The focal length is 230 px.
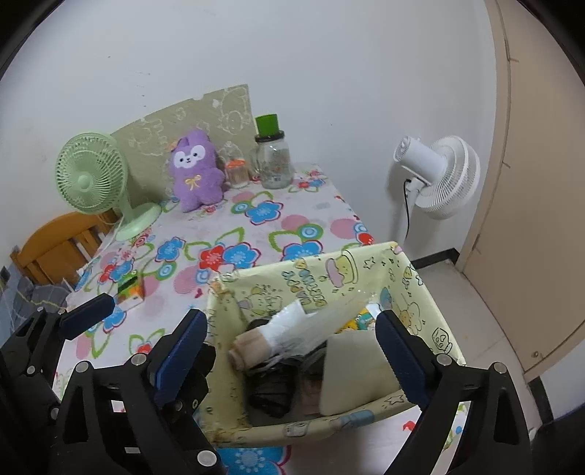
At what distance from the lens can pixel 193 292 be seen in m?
0.331

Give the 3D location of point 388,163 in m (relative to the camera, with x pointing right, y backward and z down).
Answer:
(0.348, -0.704, -0.309)

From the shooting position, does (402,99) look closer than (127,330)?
No

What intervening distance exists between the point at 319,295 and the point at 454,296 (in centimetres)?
118.1

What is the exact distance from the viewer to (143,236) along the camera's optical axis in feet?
1.615

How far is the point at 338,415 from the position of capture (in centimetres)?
12.1

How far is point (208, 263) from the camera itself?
1.245ft

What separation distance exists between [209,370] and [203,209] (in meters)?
0.498

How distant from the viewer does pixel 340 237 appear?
382 millimetres

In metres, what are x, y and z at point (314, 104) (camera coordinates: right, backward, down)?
(0.069, -0.548, -0.420)

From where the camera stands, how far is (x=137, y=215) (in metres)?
0.539

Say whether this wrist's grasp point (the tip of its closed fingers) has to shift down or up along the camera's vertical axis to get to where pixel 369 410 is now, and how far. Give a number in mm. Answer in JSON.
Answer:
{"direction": "down", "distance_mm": 63}

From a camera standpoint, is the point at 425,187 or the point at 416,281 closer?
the point at 416,281

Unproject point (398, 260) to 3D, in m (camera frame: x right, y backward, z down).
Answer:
(0.107, -0.205, 0.010)

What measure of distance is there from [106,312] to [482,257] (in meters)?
1.415

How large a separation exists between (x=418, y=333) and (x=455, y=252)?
4.297 feet

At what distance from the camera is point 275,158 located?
498 millimetres

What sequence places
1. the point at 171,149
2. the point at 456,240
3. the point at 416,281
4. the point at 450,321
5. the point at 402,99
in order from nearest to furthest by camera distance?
the point at 416,281 → the point at 171,149 → the point at 402,99 → the point at 450,321 → the point at 456,240

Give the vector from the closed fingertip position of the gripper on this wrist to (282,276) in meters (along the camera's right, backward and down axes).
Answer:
(-0.010, -0.089, -0.011)

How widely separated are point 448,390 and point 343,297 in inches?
7.87

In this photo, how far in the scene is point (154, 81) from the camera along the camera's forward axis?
0.403 meters

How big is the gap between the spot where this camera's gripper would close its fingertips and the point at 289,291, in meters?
0.102

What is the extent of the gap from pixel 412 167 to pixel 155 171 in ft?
2.534

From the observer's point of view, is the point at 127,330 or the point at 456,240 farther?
the point at 456,240

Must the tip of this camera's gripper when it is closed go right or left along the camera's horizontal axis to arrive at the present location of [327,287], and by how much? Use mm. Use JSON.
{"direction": "right", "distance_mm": 38}

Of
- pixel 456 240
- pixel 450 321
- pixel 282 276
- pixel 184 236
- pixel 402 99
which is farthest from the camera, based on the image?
pixel 456 240

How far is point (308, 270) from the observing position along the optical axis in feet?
0.719
